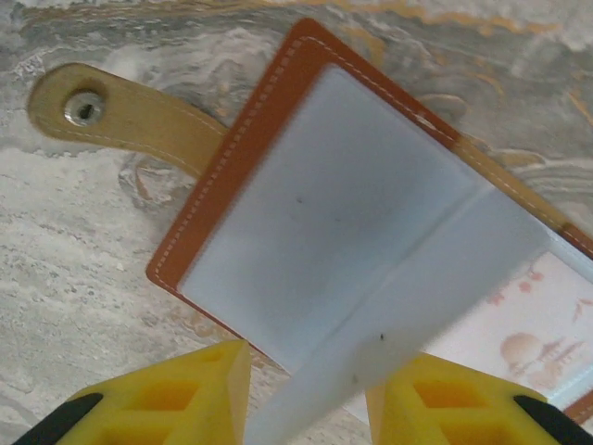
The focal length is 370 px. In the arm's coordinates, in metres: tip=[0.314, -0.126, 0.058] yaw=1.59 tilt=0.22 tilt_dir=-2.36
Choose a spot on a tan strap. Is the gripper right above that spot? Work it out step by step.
Tan strap: pixel (143, 120)
Where the gripper would land: (323, 289)
Offset right in the picture ≈ -0.053 m
Offset up in the picture ≈ 0.059 m
Picture right, in the arm's axes = (cos(yaw), sin(yaw)) = (cos(1.59), sin(1.59)) = (-0.019, 1.000)
Picture up, in the arm's axes = (-sin(yaw), cos(yaw)) = (-1.000, -0.019)
Move = offset right × picture right + offset up × picture up = -0.053 × (-0.019, 1.000) + 0.059 × (-1.000, -0.019) = (-0.058, -0.054) m
Target = tip + move = (0.314, -0.126) + (-0.058, -0.054) = (0.256, -0.180) m
Distance to move = √((-0.058)² + (-0.054)²) = 0.079 m
Lined up (within 0.02 m)? 0.079 ≥ 0.02, so no
